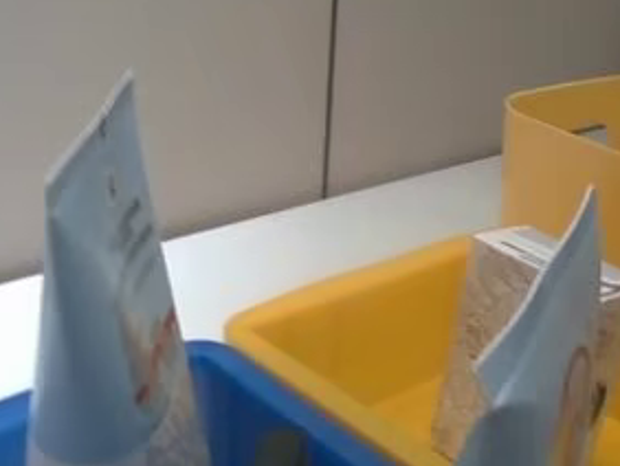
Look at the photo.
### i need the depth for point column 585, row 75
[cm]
about 84.1 centimeters

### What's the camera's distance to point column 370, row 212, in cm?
about 63.6 centimeters

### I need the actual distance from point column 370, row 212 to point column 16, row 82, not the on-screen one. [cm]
about 25.4 centimeters

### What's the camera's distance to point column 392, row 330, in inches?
about 15.2 inches

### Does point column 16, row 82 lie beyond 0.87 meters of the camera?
nope

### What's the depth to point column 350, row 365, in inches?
about 14.7 inches

